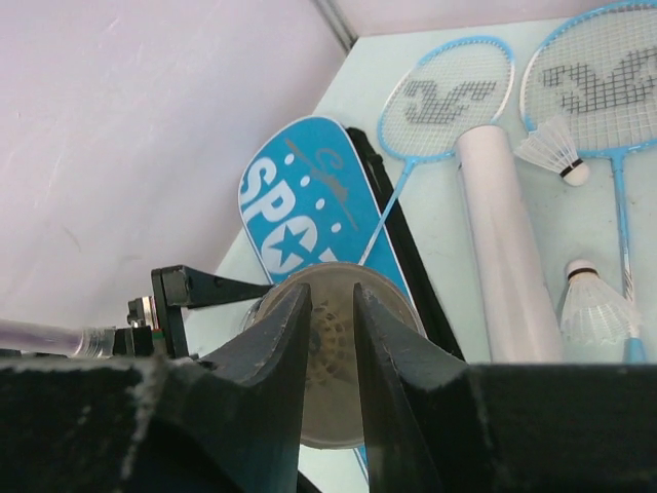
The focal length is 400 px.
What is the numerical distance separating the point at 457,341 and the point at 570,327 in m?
0.112

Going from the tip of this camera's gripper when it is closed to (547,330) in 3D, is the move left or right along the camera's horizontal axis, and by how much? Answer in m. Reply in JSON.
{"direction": "right", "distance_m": 0.194}

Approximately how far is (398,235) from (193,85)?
0.428m

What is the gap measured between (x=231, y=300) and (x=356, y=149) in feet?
1.454

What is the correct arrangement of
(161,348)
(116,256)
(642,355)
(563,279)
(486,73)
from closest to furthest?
1. (161,348)
2. (642,355)
3. (563,279)
4. (486,73)
5. (116,256)

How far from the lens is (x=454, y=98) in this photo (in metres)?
0.593

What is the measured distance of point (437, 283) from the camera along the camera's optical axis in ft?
1.590

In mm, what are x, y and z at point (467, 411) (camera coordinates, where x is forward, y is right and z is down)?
(33, 11, 14)

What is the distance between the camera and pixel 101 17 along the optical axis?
0.548 metres

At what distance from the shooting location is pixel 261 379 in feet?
0.222

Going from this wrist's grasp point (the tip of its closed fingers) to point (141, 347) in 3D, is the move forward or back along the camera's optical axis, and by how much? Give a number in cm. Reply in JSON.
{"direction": "forward", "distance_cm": 4.8}

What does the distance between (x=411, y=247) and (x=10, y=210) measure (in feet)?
1.779

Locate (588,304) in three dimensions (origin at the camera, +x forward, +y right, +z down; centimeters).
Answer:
(36.5, 23.5, 5.1)

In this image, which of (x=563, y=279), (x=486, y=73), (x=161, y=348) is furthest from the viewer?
(x=486, y=73)

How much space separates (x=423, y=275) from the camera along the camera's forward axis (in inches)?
19.51

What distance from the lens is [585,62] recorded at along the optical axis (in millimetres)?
507

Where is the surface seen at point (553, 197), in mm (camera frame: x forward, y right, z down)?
(454, 252, -58)

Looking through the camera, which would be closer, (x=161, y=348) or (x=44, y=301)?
(x=161, y=348)

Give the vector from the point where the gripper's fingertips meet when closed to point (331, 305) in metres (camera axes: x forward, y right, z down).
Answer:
(0.005, 0.000, 0.005)

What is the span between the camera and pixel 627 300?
36.7 cm

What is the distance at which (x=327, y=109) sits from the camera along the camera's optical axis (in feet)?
2.485

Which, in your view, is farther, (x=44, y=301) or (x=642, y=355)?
(x=44, y=301)

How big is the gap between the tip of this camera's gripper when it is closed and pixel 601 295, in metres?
0.322

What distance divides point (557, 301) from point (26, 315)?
0.710 meters

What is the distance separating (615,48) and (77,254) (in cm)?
79.8

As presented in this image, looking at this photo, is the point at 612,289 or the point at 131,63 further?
the point at 131,63

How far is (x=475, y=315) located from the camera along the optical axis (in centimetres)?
44.4
